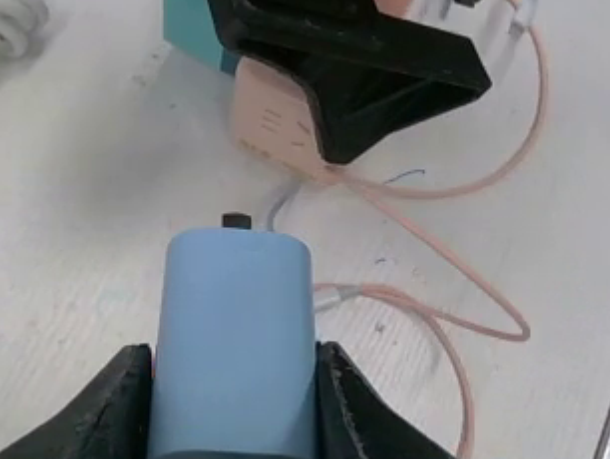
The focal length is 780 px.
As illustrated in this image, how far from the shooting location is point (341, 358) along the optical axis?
0.435 ft

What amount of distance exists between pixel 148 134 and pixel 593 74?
239mm

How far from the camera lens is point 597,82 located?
420mm

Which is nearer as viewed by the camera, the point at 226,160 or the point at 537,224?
the point at 226,160

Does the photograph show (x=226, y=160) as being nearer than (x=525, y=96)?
Yes

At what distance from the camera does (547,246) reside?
1.262 ft

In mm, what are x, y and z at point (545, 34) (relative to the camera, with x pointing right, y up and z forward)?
(130, 105, 423)

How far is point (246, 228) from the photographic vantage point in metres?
0.149

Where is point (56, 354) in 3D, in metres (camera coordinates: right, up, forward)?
(-0.104, -0.052, 0.322)

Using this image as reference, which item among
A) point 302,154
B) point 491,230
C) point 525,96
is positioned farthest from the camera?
point 525,96

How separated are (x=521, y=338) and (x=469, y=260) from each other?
4.3 cm

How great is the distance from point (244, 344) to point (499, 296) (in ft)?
0.877

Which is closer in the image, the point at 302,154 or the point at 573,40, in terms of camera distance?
the point at 302,154

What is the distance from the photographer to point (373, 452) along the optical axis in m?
0.092

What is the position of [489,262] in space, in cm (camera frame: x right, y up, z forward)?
(8.8, -1.6, 37.6)

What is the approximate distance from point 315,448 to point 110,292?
0.229 meters

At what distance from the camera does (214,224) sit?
0.352m

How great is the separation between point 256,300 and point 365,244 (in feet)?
0.784

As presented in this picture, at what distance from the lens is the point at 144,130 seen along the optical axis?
1.177ft

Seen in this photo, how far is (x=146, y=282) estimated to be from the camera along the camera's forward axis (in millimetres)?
339

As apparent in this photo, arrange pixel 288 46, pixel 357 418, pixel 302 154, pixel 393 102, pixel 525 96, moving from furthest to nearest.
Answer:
pixel 525 96, pixel 302 154, pixel 393 102, pixel 288 46, pixel 357 418

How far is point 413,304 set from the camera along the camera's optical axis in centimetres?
36.1
